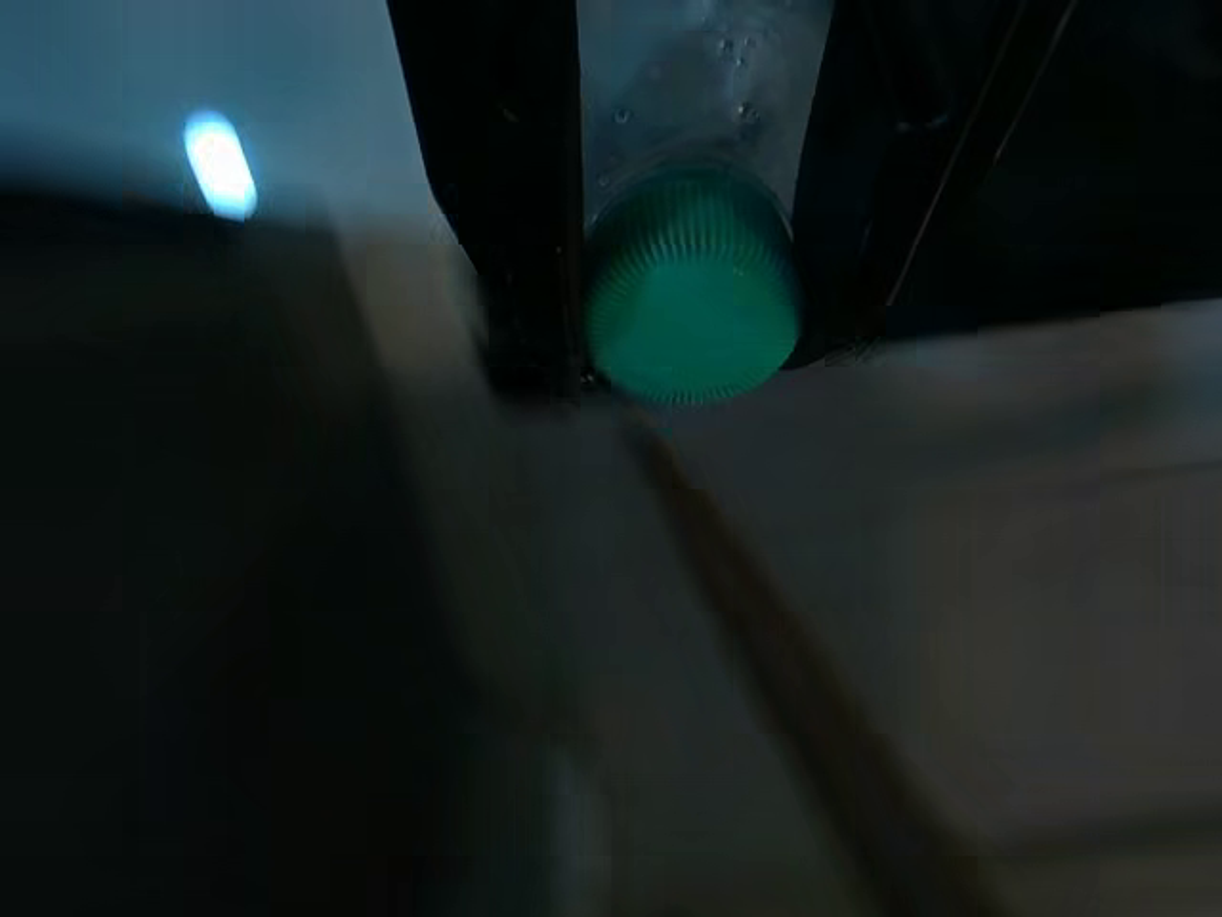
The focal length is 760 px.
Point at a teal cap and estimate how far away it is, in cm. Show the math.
Location: (692, 287)
Edge pixels: (583, 281), (797, 281)
Span in pixels = 797 - 583 = 214 px
True span ≈ 2.4 cm
Depth = focal length * true span / span in pixels = 760 * 2.4 / 214 = 8.5 cm
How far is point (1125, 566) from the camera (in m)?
0.845
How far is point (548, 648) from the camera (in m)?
0.899
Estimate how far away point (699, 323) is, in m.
0.086
